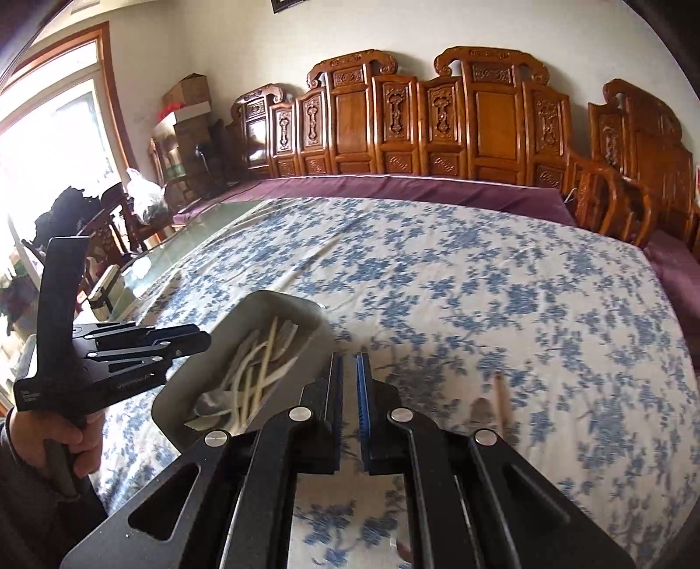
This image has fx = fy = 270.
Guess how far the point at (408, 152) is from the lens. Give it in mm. 1103 millimeters.
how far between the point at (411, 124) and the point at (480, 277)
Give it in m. 1.018 meters.
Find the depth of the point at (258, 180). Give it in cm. 160.7 centimeters.
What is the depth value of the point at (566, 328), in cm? 25.6 centimeters.
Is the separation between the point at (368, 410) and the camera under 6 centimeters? No.
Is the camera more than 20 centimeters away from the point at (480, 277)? Yes.
